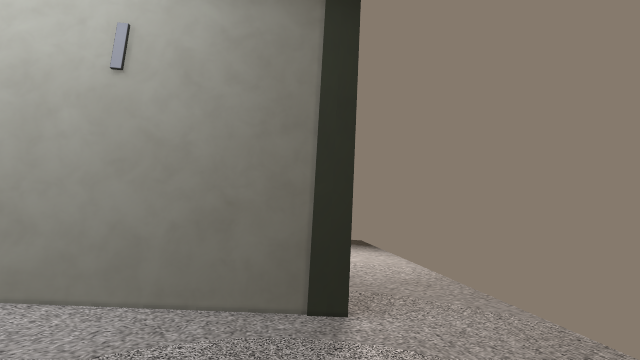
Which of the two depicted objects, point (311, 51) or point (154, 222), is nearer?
point (154, 222)

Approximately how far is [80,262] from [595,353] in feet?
9.66

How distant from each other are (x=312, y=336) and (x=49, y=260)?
1.68 m

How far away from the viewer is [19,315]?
57.74 inches

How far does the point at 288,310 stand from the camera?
5.638ft

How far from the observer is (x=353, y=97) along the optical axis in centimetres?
190.8

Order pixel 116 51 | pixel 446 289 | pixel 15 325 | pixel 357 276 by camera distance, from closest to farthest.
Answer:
pixel 15 325
pixel 116 51
pixel 446 289
pixel 357 276

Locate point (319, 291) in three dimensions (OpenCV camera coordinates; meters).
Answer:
(-0.003, 0.708, 1.725)

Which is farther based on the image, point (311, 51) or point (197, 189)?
point (311, 51)

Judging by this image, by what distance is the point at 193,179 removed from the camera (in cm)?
178.8

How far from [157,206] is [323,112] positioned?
1253mm

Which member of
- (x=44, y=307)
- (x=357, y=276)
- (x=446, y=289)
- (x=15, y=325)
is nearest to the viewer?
(x=15, y=325)

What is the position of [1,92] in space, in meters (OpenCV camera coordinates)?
(-2.091, -0.575, 1.785)

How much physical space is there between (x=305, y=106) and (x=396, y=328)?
151.6 cm

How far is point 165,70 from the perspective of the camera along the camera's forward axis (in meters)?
1.87

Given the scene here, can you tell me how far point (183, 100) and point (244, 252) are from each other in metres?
1.11

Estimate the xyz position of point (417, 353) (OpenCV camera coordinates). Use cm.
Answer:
(46.5, 82.8, 129.7)

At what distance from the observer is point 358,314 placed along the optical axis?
1779mm

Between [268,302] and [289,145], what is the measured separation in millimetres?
1026

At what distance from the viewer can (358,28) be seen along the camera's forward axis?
1.98 m

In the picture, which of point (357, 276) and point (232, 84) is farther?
point (357, 276)

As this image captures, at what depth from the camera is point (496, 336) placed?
1551mm

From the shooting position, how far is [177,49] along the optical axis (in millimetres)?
1896
